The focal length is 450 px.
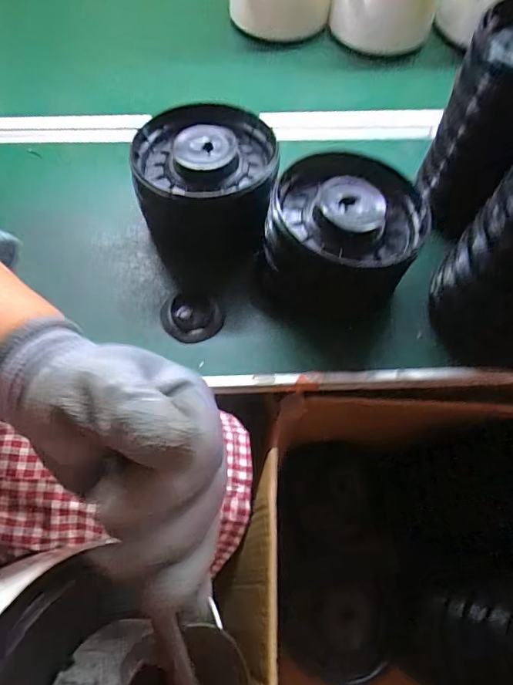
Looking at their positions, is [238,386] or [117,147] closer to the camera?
[238,386]

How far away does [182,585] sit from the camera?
0.573 feet

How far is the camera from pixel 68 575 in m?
0.220

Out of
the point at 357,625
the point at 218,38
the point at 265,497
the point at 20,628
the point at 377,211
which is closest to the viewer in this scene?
the point at 20,628

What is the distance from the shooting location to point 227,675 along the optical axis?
0.210 metres

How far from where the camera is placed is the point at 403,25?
67.1 cm

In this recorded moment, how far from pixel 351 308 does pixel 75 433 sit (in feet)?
1.060

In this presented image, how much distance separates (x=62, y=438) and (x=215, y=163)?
321 mm

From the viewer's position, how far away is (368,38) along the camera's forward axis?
2.239 ft

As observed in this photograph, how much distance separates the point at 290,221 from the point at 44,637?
0.349m

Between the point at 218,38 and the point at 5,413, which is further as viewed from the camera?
the point at 218,38

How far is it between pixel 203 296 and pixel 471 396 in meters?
0.290

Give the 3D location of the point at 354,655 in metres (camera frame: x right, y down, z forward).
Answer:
(0.115, 0.366, 0.532)

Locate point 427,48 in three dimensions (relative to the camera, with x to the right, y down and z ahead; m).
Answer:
(0.245, -0.419, 0.649)

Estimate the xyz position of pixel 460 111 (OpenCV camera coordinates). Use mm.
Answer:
(212, -240, 472)

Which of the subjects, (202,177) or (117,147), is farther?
(117,147)

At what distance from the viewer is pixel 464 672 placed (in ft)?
1.620

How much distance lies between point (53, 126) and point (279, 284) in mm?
358

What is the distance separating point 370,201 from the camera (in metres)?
0.399

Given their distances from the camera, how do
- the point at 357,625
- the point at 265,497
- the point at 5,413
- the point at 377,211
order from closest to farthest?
the point at 5,413, the point at 377,211, the point at 265,497, the point at 357,625

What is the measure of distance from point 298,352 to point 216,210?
6.71 inches

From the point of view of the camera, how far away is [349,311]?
17.81 inches

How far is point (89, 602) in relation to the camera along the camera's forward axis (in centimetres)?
21.8
